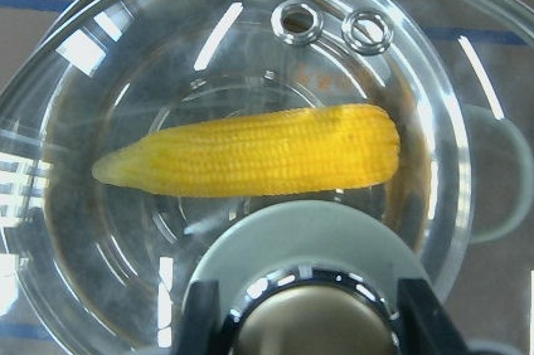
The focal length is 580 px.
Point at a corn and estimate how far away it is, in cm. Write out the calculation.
Location: (340, 146)
Edge pixels: (92, 170), (398, 141)
Span in pixels = √((398 - 92)² + (170 - 141)²) = 307 px
Actual span ≈ 13.6 cm
Depth = focal length · actual span / span in pixels = 580 · 13.6 / 307 = 25.7 cm
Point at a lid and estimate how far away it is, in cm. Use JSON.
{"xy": [522, 197], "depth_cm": 26.3}
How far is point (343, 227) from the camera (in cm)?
16.7
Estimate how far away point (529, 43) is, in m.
0.211
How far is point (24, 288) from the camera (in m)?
0.222
